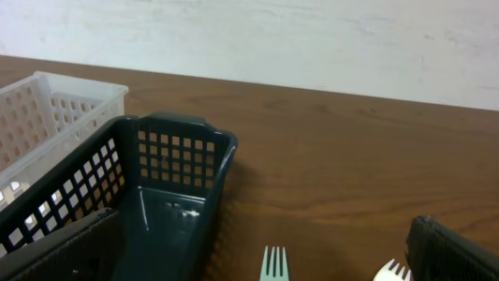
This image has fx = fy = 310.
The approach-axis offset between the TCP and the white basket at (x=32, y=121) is 25.3 centimeters.
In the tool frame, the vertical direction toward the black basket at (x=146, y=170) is down.
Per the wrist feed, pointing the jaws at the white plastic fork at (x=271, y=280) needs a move down.
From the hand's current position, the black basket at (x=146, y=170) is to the left.
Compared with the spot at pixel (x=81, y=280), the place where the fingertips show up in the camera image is higher.
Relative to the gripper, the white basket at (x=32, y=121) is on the left.
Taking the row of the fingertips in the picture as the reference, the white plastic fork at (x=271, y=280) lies below it.
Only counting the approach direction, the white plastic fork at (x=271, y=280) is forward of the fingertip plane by 10.6 centimeters.
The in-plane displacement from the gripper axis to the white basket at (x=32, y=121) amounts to 27.6 centimeters to the left and 7.3 centimeters down.
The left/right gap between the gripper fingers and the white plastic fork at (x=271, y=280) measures 0.6 centimeters to the right.
